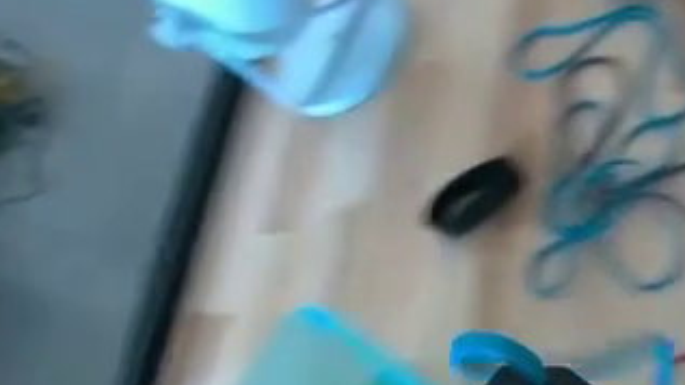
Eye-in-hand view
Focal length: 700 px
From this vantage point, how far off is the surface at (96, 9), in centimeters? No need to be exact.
296 cm.
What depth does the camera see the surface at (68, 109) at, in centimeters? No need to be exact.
274 cm.
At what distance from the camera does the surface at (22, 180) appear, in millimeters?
2712 mm.
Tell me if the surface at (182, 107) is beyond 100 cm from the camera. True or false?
True.
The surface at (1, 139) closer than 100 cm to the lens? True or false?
False.
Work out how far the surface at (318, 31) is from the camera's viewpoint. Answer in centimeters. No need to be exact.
50 cm.
